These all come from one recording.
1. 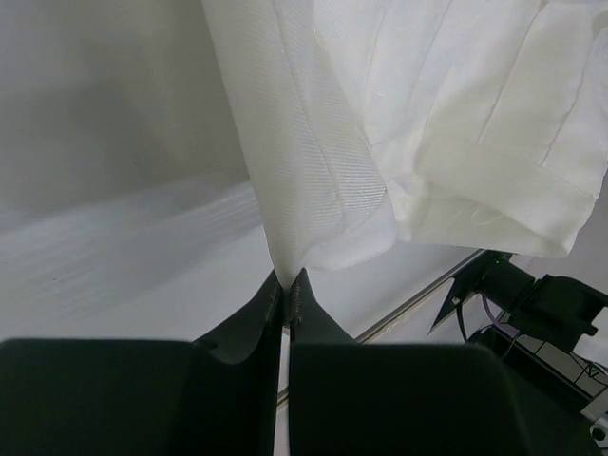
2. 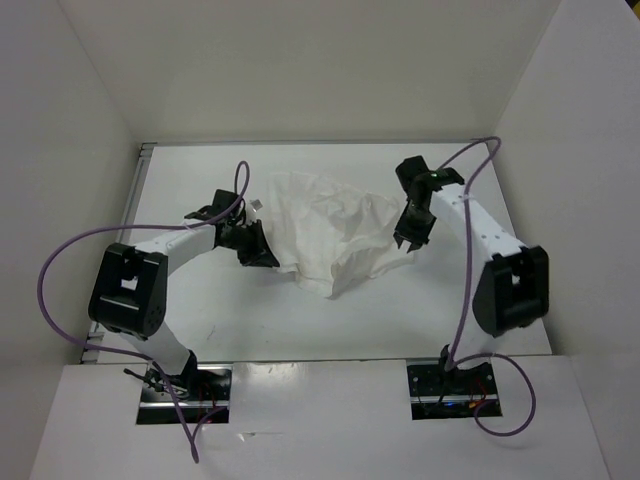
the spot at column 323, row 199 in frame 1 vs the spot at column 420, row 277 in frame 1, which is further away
the spot at column 420, row 277 in frame 1
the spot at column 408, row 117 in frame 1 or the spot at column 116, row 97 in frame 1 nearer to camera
the spot at column 116, row 97 in frame 1
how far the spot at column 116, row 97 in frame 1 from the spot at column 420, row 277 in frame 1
about 364 millimeters
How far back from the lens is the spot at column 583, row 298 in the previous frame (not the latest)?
about 459 millimeters
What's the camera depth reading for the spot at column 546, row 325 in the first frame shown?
about 470 millimeters
